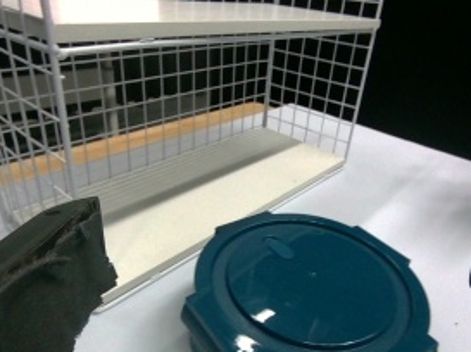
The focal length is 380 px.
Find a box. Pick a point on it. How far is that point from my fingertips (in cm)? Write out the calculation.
Where the fingertips would meet: at (285, 225), depth ≈ 11.4 cm
Box: at (311, 308), depth ≈ 21.7 cm
Forward = object depth − fingertip depth = 21.7 − 11.4 = 10.3 cm
Right of the fingertips ≈ 2.4 cm
Down from the fingertips ≈ 5.5 cm
Straight-line distance = √(forward² + right² + down²) = √(10.3² + 2.4² + 5.5²) = 11.9 cm
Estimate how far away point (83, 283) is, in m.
0.080
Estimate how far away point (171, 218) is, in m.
0.374
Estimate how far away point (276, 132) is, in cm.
61.2
